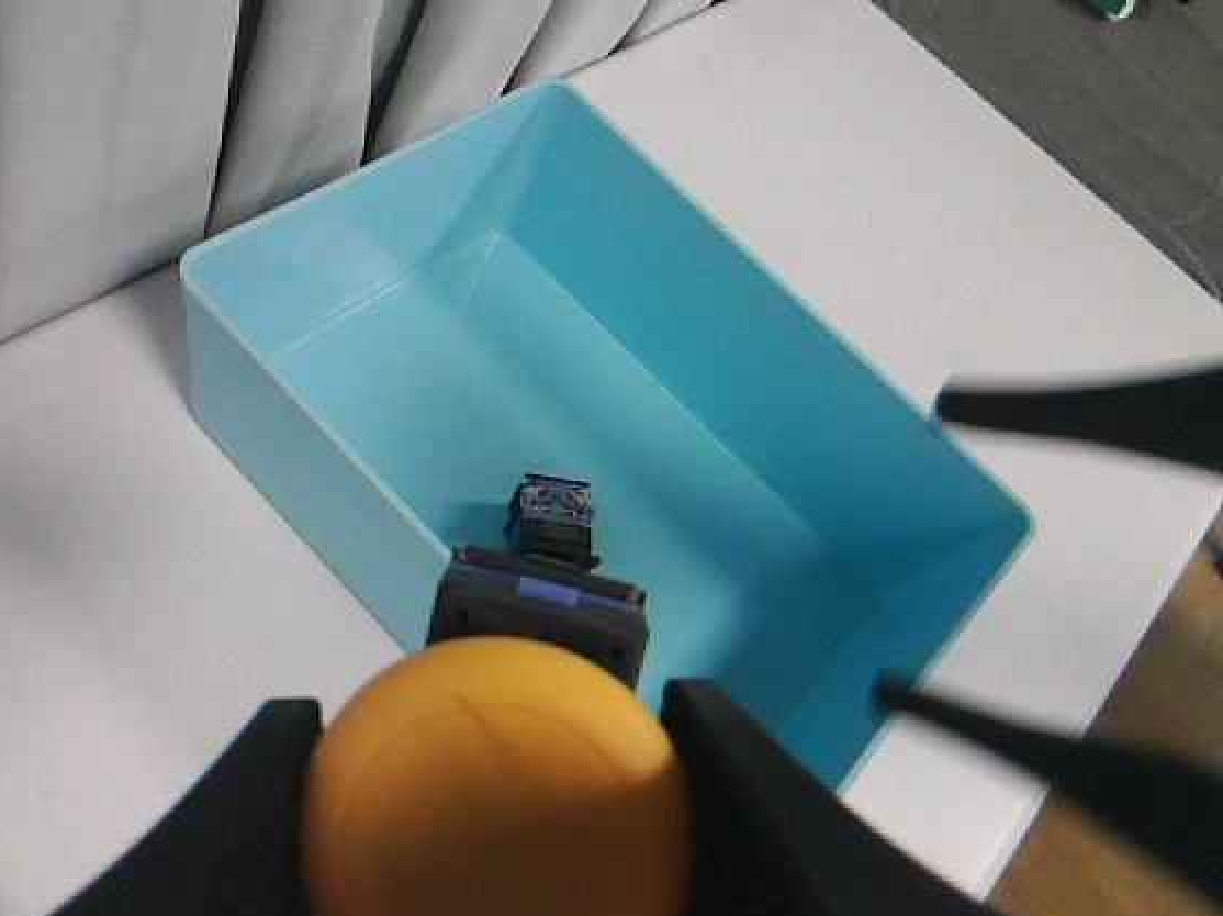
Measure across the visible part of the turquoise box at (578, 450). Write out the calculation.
True size ≈ 31.7 cm
Opposite edges: (305, 197), (877, 727)
Apparent size = √((877 − 305)² + (727 − 197)²) = 780 px
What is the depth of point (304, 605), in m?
0.477
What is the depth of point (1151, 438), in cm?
21.2
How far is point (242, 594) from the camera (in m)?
0.471
